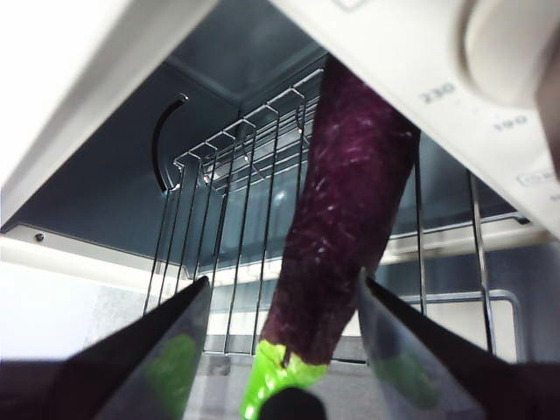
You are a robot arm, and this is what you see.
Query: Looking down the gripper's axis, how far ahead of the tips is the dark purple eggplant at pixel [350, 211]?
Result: approx. 0.5 cm
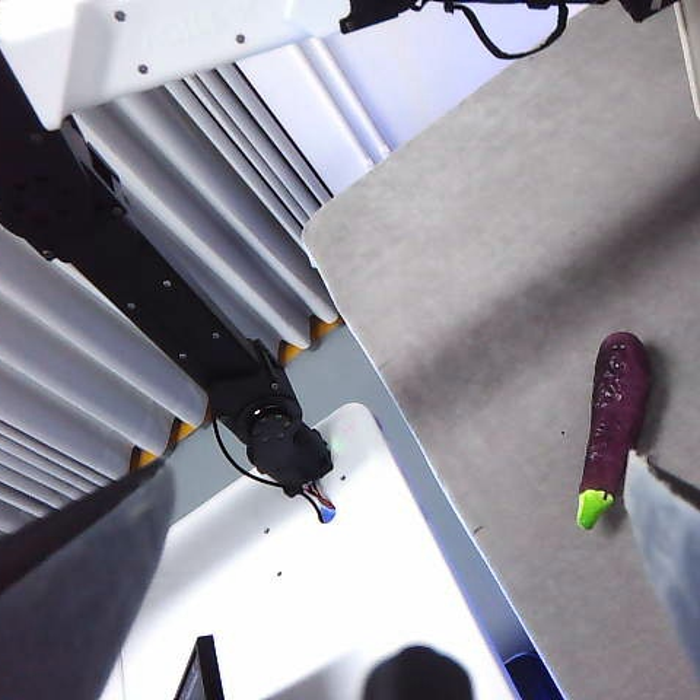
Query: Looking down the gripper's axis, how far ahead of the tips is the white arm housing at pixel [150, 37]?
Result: approx. 28.1 cm
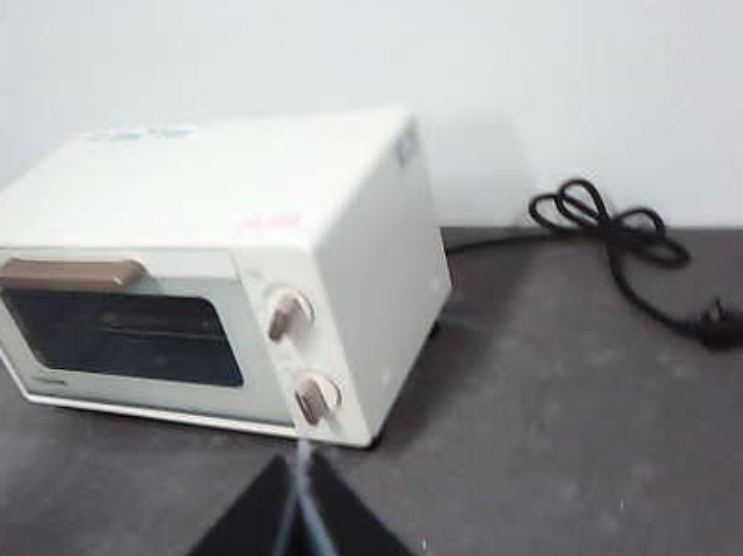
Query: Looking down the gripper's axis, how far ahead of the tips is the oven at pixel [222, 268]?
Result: approx. 42.3 cm
